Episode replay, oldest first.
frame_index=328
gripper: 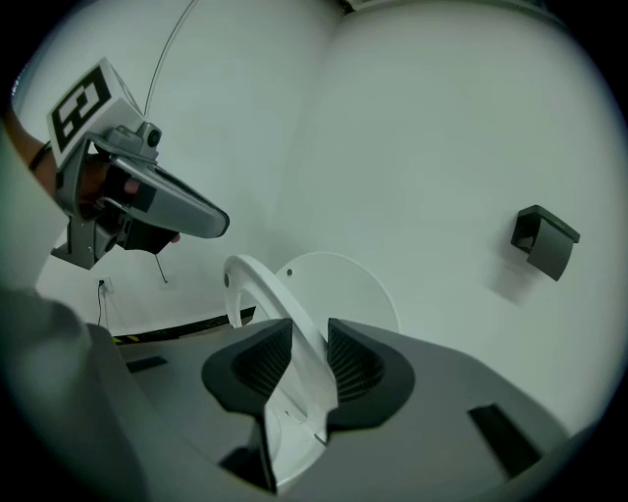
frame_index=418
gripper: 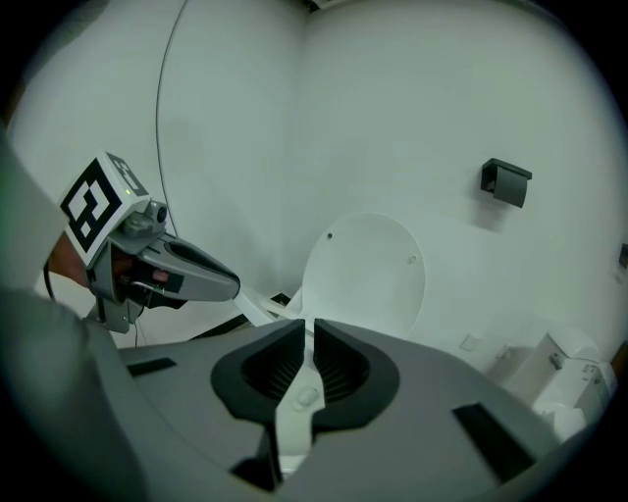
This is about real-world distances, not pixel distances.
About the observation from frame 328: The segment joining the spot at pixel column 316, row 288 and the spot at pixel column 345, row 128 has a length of 0.668 meters.
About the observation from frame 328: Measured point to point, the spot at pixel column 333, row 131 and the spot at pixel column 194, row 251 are 0.887 meters apart.
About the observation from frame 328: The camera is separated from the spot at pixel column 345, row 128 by 0.537 meters.
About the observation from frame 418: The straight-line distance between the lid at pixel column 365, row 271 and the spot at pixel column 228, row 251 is 0.711 meters.
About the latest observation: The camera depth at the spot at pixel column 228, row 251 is 0.756 meters.
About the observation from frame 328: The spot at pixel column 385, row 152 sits 0.447 meters from the camera.
